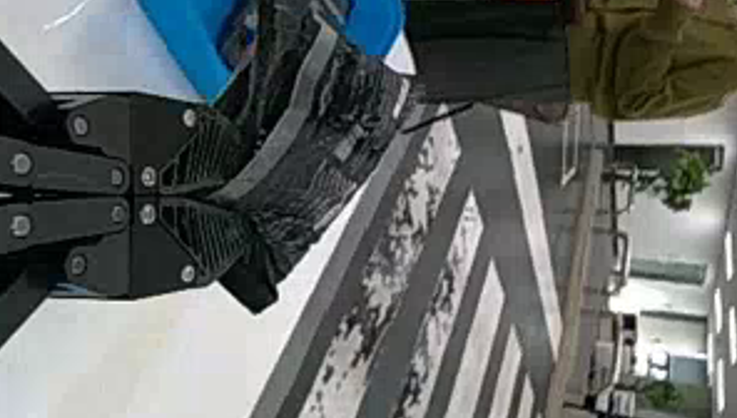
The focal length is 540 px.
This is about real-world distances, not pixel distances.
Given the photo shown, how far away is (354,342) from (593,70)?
1.435 metres

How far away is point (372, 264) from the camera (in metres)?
2.392

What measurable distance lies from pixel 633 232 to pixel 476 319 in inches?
215.89

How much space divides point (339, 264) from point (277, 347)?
61.07 inches

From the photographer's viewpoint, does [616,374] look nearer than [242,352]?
No

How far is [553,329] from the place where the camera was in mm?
6318

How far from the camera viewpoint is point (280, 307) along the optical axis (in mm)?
639

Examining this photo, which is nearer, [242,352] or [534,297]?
[242,352]

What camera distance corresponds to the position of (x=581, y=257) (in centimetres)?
726.6

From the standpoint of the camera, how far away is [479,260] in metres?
3.688

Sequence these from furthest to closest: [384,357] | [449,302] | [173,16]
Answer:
[449,302] → [384,357] → [173,16]

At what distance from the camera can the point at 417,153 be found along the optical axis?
8.990ft

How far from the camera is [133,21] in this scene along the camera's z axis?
456 millimetres

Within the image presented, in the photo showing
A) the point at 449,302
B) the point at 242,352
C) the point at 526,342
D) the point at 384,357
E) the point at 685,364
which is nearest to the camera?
the point at 242,352

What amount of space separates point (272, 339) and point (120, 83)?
1.052 ft

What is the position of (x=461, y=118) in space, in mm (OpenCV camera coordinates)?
(576, -556, 3253)

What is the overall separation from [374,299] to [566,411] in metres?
5.221

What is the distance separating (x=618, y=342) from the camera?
7909mm

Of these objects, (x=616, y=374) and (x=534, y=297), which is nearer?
(x=534, y=297)

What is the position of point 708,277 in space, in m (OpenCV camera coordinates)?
(5.027, 1.023, 7.521)

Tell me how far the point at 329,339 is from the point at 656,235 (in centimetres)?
730.7

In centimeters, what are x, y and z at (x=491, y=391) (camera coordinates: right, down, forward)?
(95.2, 140.5, 410.8)

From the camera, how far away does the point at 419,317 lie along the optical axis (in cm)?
287.0
